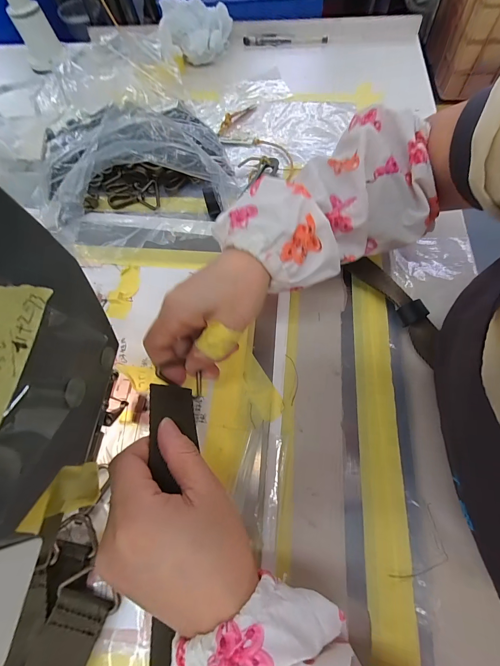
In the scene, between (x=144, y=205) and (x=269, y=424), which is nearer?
(x=269, y=424)

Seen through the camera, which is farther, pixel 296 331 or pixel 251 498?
pixel 296 331

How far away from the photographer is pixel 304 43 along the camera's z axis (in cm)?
53.0

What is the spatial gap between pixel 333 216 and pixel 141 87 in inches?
14.21

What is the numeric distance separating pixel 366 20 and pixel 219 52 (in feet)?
0.850

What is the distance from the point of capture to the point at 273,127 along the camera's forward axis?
0.433m

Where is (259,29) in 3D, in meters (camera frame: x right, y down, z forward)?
(0.023, -0.532, 0.533)

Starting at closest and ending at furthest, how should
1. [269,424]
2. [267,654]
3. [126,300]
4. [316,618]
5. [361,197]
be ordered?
1. [267,654]
2. [316,618]
3. [361,197]
4. [269,424]
5. [126,300]

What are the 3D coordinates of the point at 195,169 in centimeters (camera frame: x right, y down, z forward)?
(-6.3, -19.6, 36.5)

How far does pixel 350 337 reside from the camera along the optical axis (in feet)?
0.893

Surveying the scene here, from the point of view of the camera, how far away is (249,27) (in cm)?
53.1

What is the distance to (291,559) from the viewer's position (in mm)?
198

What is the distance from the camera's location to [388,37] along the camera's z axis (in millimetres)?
520

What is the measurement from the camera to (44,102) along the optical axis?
437 millimetres

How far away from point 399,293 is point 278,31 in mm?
561

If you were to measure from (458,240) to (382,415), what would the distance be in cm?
22.9

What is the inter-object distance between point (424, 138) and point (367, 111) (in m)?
0.054

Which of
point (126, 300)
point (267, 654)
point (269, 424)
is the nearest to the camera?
point (267, 654)

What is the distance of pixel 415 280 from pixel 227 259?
0.210m

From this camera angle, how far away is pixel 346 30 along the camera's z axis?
0.517 m

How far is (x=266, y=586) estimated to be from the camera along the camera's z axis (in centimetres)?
14.1

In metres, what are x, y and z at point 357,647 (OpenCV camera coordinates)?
(0.077, 0.222, 0.182)

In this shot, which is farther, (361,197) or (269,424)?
(269,424)
